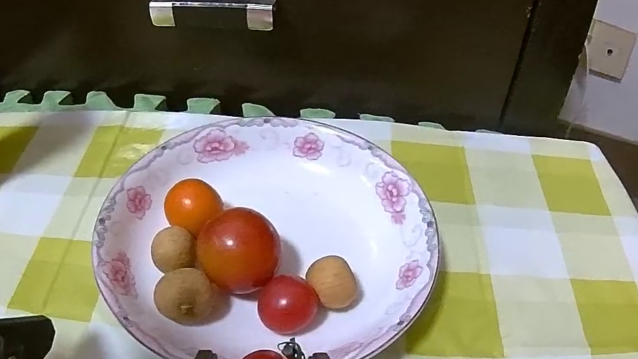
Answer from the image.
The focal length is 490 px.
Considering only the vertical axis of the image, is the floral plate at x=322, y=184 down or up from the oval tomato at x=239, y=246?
Up
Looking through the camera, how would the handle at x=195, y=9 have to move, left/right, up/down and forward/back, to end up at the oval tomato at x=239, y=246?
Right by 36mm, down by 168mm and back by 79mm
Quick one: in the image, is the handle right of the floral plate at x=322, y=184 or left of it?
Left
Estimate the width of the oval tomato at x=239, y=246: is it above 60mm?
Nope
